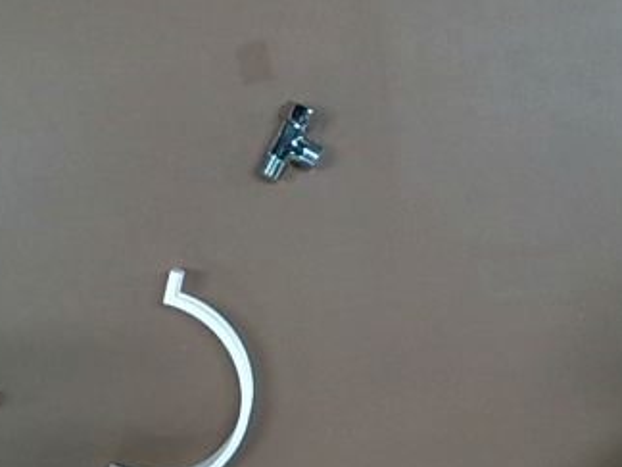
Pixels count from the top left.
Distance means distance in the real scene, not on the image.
range point x=58, y=348 to point x=66, y=412 ... 5.1 centimeters
point x=546, y=316 camera depth ... 57.3 centimeters
depth of point x=66, y=412 ... 57.7 centimeters
